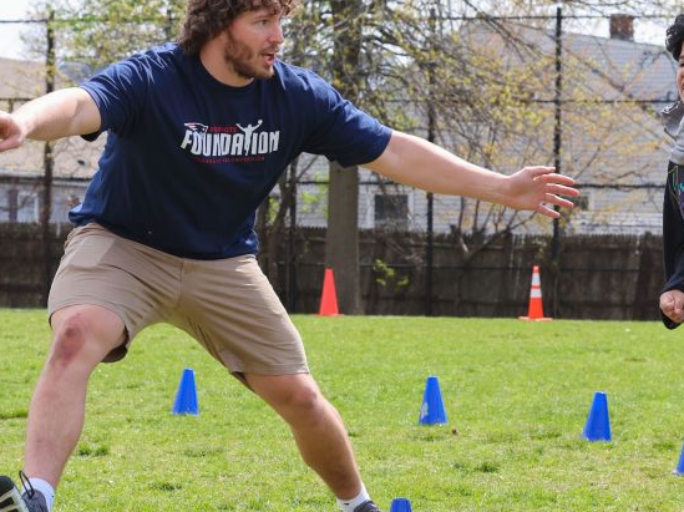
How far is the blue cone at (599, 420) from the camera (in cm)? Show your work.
Edges: (597, 391), (597, 442)
True size: about 26.6 cm
Size in the image = 442 - 391 = 51 px
Focal length: about 1530 px
Depth = focal length * true size / size in the image = 1530 * 26.6 / 51 = 798.0 cm
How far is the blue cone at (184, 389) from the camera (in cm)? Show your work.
Edges: (192, 368), (182, 415)
True size: about 27.4 cm
Size in the image = sqrt((192 - 182)^2 + (415 - 368)^2) = 48 px
Depth = focal length * true size / size in the image = 1530 * 27.4 / 48 = 873.4 cm
